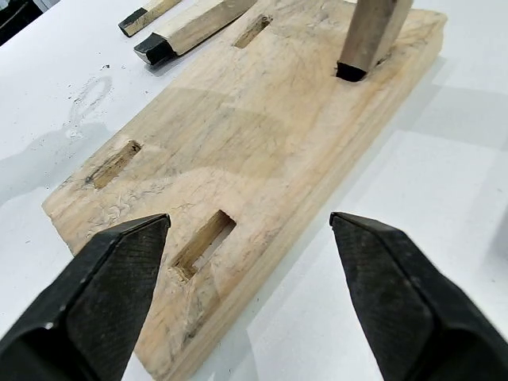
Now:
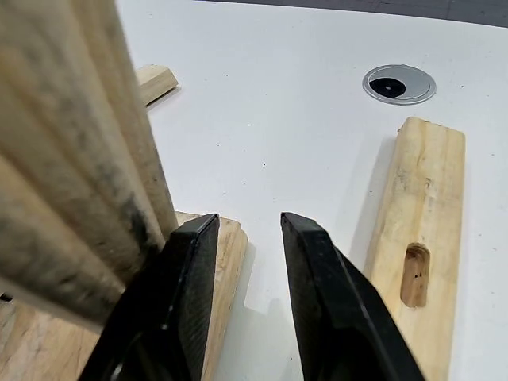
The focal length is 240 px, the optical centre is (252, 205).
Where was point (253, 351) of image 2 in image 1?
[456, 130]
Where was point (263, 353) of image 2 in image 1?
[467, 132]
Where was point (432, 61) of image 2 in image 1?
out of view
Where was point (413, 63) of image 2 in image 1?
out of view
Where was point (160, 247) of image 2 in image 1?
on the gripper
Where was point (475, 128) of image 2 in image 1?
out of view
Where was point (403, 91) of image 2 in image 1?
out of view
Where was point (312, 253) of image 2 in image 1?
on the gripper
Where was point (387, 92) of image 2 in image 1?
out of view
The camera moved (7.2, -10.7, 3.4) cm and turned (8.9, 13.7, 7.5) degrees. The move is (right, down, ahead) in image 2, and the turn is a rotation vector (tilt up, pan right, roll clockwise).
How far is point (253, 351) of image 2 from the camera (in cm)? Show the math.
In image 1: (456, 130)
Lens distortion: small
Corrected for the turn = (456, 130) rotated by (-8.9, -13.7, -7.5) degrees = (361, 159)
Shift in y = 159 - 351 = -192 px
Pixels from centre = 159 - 205 = -46 px
Depth = (focal length · move down - pixels from centre · move ahead) / shift = (240 · (-10.7) - (-46) · 3.4) / (-192) = (-2568 - (-156.4)) / (-192) = -2411.6 / (-192) = 12.6 cm
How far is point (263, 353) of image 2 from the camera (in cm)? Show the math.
In image 1: (467, 132)
Lens distortion: small
Corrected for the turn = (467, 132) rotated by (-8.9, -13.7, -7.5) degrees = (369, 160)
Shift in y = 160 - 353 = -193 px
Pixels from centre = 160 - 205 = -45 px
Depth = (focal length · move down - pixels from centre · move ahead) / shift = (240 · (-10.7) - (-45) · 3.4) / (-193) = (-2568 - (-153)) / (-193) = -2415 / (-193) = 12.5 cm
